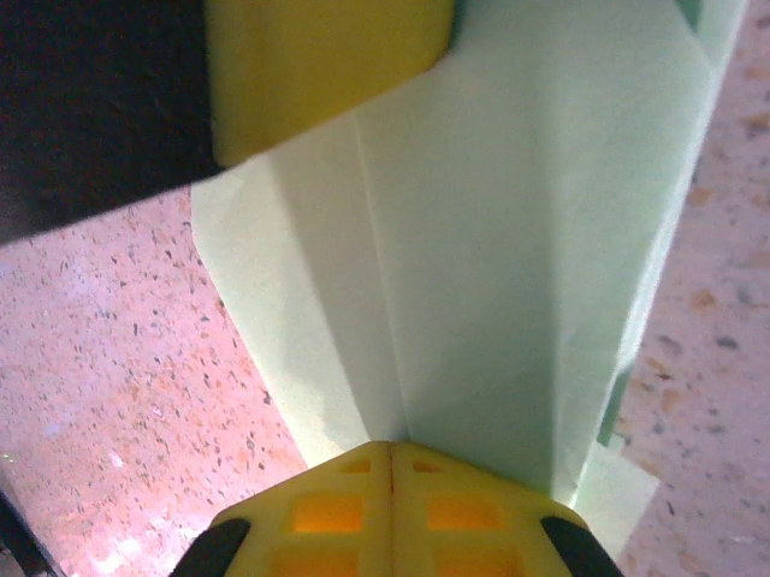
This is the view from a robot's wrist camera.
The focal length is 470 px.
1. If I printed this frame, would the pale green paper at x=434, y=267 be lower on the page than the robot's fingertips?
No.
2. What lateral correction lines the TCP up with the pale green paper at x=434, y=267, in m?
Around 0.006 m right.
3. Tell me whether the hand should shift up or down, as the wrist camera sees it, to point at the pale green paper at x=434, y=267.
I'd say up.
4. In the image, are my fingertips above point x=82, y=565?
Yes.
